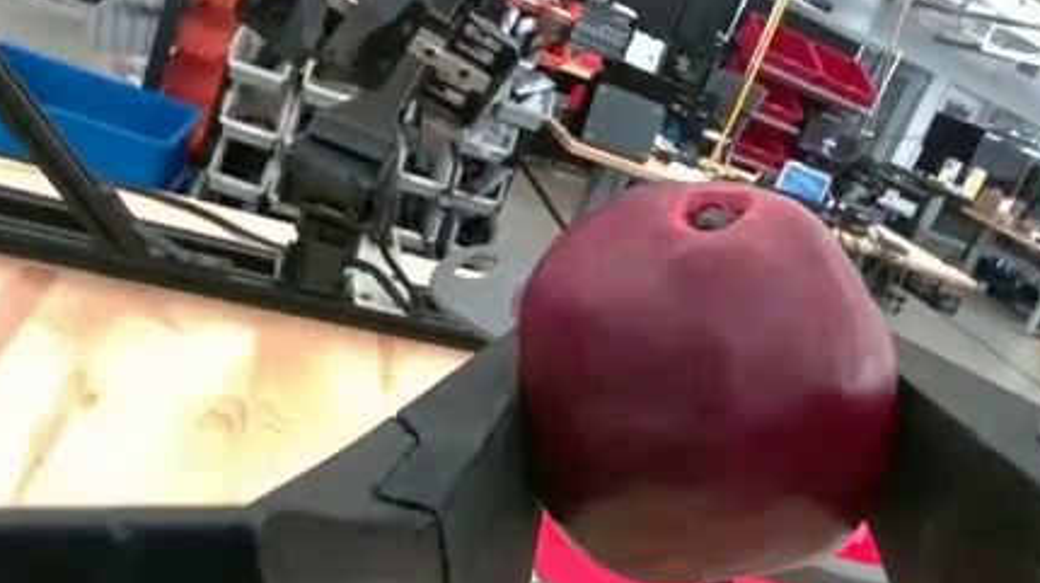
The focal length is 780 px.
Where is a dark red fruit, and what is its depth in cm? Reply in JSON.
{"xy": [709, 376], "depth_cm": 7.6}
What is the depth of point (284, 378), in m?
0.55
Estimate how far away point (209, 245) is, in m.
0.65
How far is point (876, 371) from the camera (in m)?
0.08
